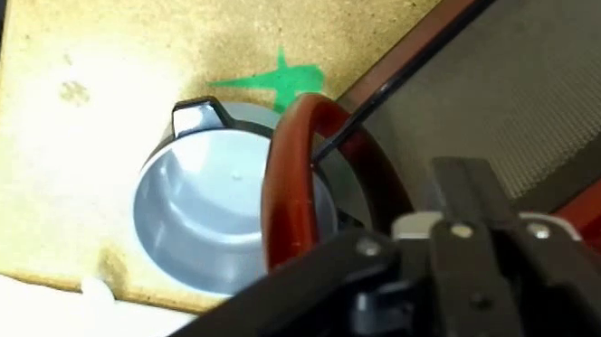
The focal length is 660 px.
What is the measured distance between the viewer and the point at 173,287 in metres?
0.535

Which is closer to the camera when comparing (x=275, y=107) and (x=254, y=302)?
(x=254, y=302)

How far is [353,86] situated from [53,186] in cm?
23.0

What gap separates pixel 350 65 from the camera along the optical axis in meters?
0.443

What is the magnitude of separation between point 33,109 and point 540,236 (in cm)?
41.4

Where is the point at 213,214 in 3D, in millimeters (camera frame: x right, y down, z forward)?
(-63, 33, 496)

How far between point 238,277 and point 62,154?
152mm

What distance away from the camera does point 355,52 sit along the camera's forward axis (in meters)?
0.439

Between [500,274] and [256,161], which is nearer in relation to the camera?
[500,274]

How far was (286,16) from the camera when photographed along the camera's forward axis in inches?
16.87

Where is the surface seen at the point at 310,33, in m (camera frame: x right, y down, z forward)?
(0.006, -0.089, 0.434)

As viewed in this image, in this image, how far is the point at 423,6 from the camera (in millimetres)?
422

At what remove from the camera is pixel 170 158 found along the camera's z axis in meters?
0.471

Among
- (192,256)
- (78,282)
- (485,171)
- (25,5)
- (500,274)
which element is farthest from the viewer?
(78,282)

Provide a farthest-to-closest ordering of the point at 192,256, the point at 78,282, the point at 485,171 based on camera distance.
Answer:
the point at 78,282
the point at 192,256
the point at 485,171

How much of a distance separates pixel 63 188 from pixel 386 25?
259 millimetres

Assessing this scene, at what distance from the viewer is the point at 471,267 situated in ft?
0.361

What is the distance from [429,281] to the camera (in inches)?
4.71

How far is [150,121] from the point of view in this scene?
0.467m

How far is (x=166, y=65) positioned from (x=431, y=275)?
36.5 centimetres

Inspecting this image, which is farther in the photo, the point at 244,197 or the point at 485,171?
the point at 244,197

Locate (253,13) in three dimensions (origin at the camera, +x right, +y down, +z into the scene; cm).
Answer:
(-3.0, -10.1, 42.8)

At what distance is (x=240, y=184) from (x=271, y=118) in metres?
0.064
